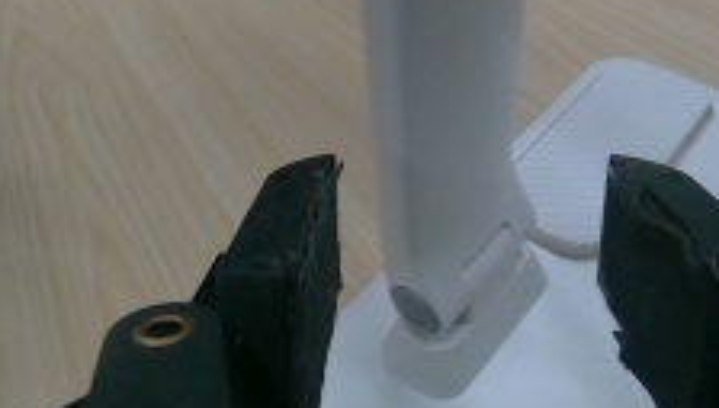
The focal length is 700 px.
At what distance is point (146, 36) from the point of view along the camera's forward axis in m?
0.32

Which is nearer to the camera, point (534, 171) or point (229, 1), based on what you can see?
point (534, 171)

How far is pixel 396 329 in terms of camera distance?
0.18 meters

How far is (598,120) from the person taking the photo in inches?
8.90

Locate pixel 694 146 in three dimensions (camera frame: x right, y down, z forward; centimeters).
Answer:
(10.9, -1.9, 21.7)

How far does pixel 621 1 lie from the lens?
1.000 feet

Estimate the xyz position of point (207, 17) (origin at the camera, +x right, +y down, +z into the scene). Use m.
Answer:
(-0.072, -0.088, 0.331)

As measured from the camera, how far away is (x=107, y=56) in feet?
1.03

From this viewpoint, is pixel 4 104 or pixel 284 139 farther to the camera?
pixel 4 104

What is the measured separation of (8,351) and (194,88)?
12.6cm

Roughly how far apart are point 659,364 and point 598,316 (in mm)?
106

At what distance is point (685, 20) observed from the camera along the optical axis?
28.8cm

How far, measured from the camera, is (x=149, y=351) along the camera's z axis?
0.07m

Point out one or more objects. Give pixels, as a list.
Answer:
- small hinge [438,300]

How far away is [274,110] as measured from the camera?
0.27 metres

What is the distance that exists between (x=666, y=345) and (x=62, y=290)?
0.19m

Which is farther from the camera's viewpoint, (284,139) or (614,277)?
(284,139)

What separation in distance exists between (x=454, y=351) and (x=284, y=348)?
10.2 centimetres
